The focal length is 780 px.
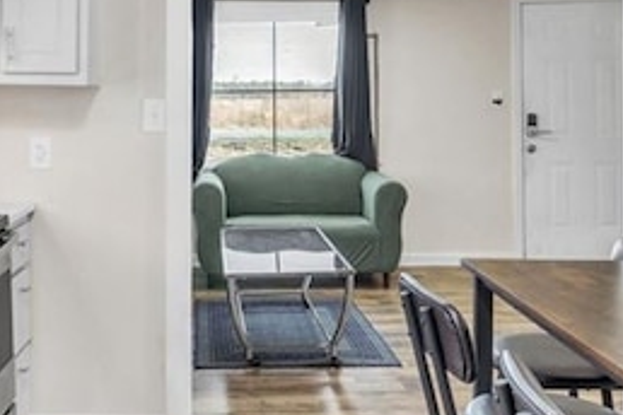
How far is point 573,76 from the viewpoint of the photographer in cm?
619

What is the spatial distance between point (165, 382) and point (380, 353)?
4.79 feet

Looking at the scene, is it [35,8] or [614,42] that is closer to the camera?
[35,8]

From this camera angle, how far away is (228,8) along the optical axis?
598 centimetres

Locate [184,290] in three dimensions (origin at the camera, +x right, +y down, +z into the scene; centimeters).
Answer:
(-50, 32, 305)

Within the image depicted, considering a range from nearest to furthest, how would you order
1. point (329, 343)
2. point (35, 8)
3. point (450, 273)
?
point (35, 8) < point (329, 343) < point (450, 273)

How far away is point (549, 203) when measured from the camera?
20.6ft

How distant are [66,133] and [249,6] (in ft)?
11.1

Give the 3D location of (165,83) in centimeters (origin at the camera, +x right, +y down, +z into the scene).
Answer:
(-57, -49, 295)

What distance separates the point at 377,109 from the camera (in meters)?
6.20

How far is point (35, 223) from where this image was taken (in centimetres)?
296

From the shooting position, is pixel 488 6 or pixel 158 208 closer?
pixel 158 208

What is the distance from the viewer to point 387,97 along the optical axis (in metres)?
6.21

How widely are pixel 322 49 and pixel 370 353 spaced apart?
2837 millimetres

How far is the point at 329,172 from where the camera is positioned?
5.90m

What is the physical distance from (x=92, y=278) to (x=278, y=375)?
47.7 inches

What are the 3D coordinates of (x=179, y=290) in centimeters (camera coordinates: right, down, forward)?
(-52, 32, 305)

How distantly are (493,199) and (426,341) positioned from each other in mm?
4749

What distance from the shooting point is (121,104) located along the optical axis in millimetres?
2952

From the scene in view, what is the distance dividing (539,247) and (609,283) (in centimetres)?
466

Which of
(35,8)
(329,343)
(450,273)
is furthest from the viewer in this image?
(450,273)

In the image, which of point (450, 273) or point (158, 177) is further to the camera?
point (450, 273)

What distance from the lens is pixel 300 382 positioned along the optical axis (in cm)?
378
